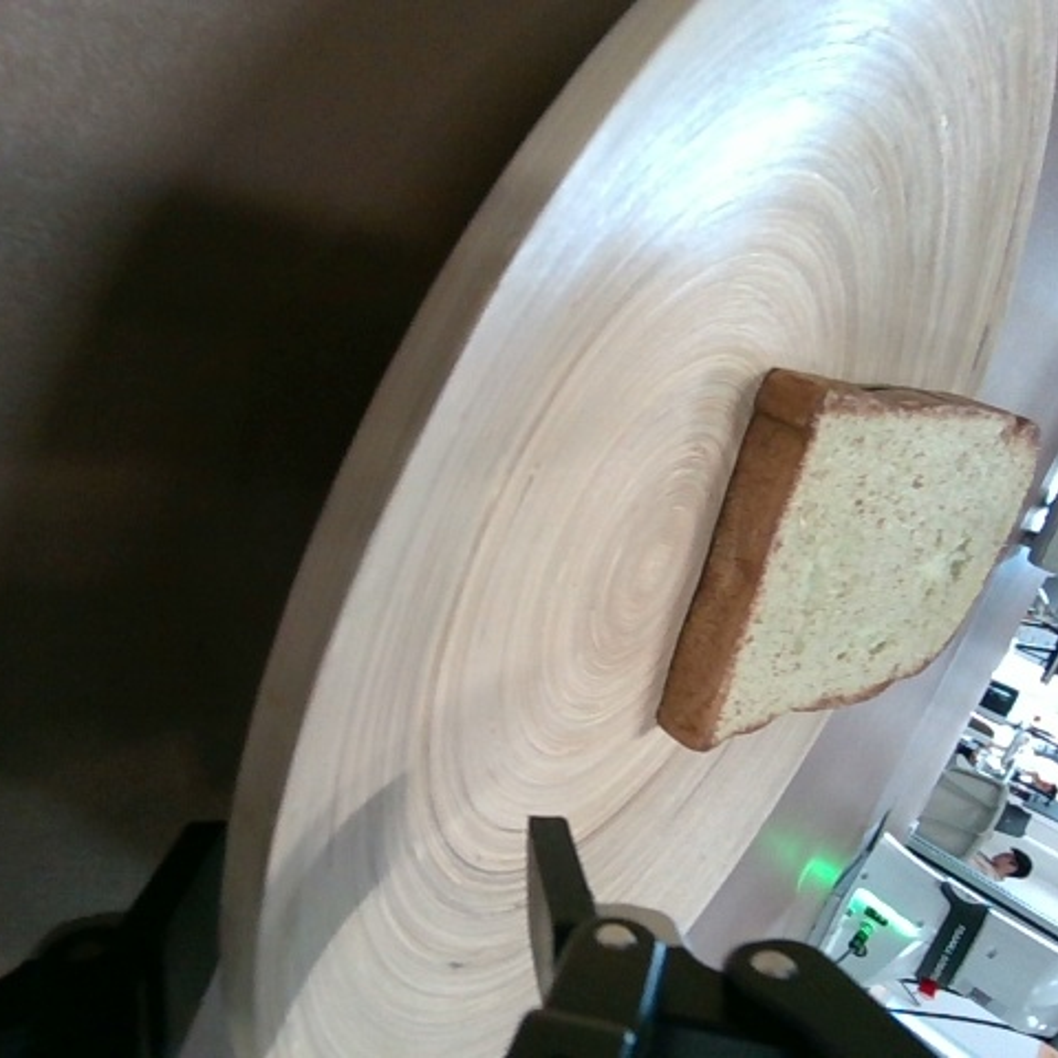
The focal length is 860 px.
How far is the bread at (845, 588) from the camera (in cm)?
27.6
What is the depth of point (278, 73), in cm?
11.3
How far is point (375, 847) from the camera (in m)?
0.152
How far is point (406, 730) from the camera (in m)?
0.152
